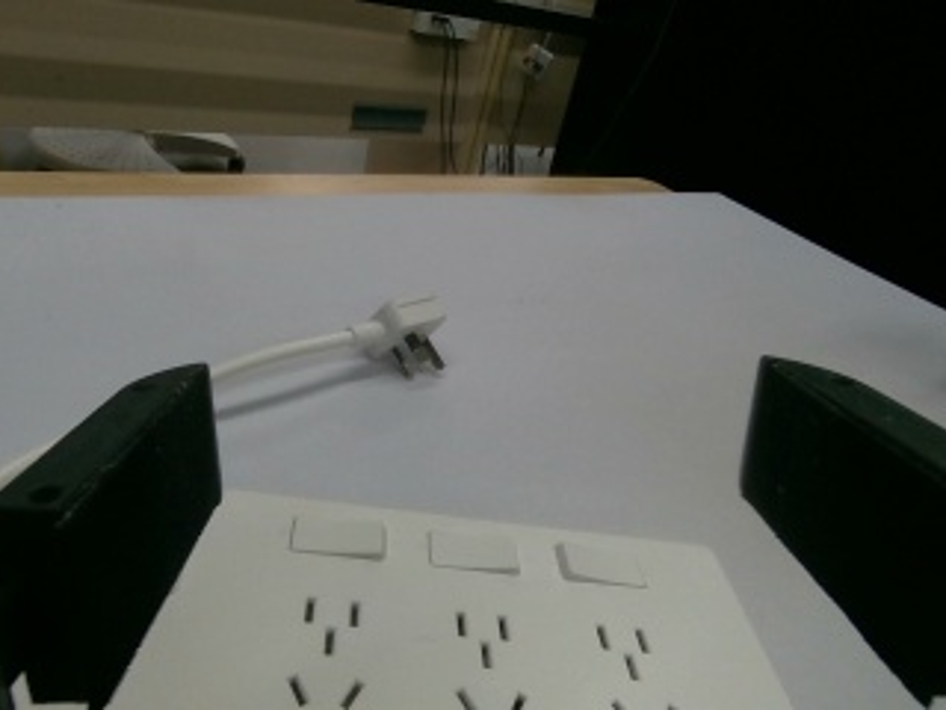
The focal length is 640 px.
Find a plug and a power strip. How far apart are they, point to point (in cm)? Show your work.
Plug: pixel (397, 329), depth ≈ 30.9 cm
Power strip: pixel (350, 607), depth ≈ 18.3 cm
Difference in the image plane ≈ 8.5 cm
Depth difference = 30.9 - 18.3 = 12.6 cm
Total distance = √(difference in the image plane² + depth difference²) = √(8.5² + 12.6²) = 15.2 cm
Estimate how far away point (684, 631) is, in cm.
19.9
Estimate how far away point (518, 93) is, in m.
1.697
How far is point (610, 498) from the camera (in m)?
0.282
